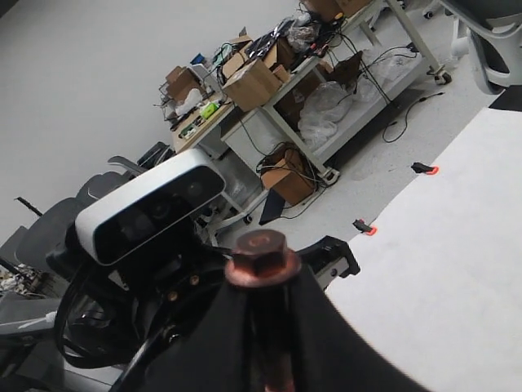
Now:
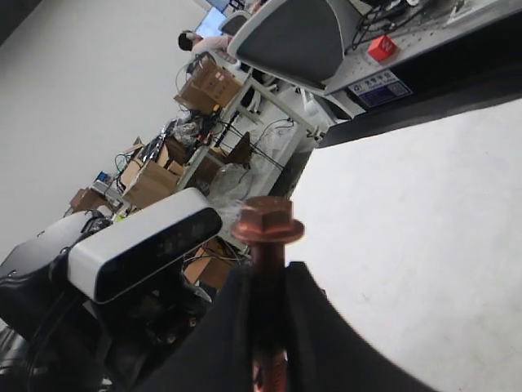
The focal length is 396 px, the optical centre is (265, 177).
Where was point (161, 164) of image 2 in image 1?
[267, 65]
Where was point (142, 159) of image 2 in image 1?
[248, 54]
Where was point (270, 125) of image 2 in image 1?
[390, 50]
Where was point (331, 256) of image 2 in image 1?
[494, 244]
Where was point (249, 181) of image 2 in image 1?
[347, 106]
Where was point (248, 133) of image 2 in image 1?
[361, 52]
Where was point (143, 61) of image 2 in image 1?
out of view
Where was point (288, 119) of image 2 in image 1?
[409, 47]
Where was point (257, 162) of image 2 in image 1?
[363, 87]
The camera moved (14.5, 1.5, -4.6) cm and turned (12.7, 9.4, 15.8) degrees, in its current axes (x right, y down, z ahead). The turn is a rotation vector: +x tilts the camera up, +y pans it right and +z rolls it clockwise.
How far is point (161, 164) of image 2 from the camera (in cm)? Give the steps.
Match in image 1: (267, 65)
Lens distortion: small
Corrected for the turn = (267, 65) rotated by (-12.7, -9.4, -15.8) degrees = (185, 166)
Parallax in x = 185 - 161 = 24 px
Pixels from centre = 185 - 265 = -80 px
Depth = (focal length * move right - pixels from centre * move ahead) / parallax = (396 * 14.5 - (-80) * (-4.6)) / 24 = (5742 - 368) / 24 = 5374 / 24 = 223.9 cm
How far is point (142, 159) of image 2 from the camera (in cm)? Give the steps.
Match in image 1: (248, 54)
Lens distortion: small
Corrected for the turn = (248, 54) rotated by (-12.7, -9.4, -15.8) degrees = (164, 161)
Parallax in x = 164 - 142 = 22 px
Pixels from centre = 164 - 265 = -101 px
Depth = (focal length * move right - pixels from centre * move ahead) / parallax = (396 * 14.5 - (-101) * (-4.6)) / 22 = (5742 - 464.6) / 22 = 5277.4 / 22 = 239.9 cm
